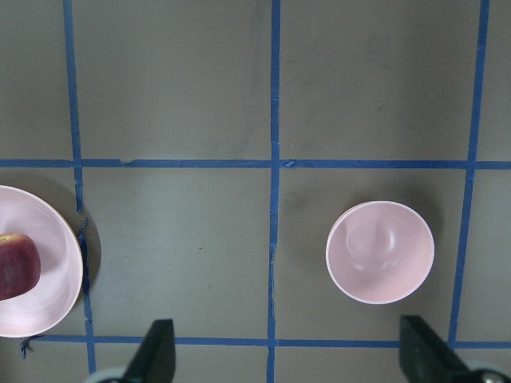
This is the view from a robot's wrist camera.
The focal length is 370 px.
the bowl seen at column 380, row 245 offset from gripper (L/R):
right by 14.0 cm
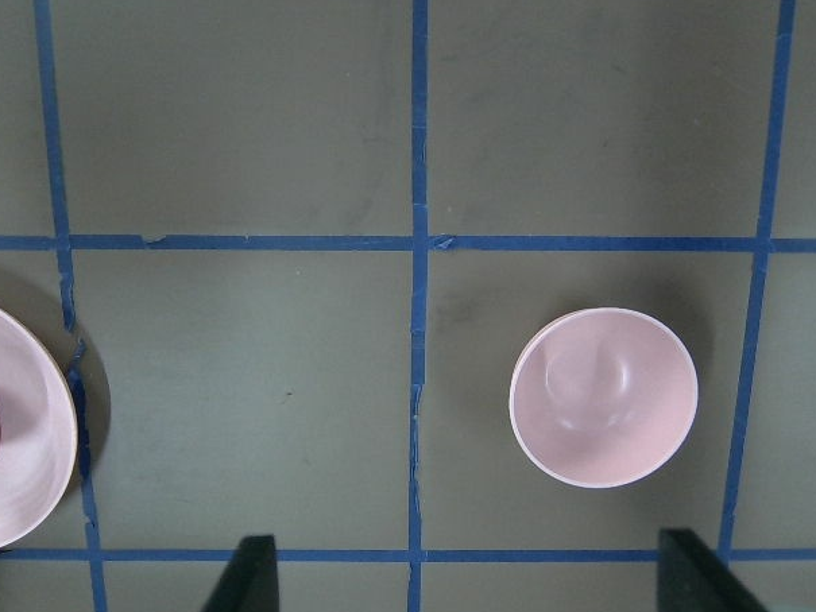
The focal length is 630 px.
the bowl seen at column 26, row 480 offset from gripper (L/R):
left by 30.0 cm
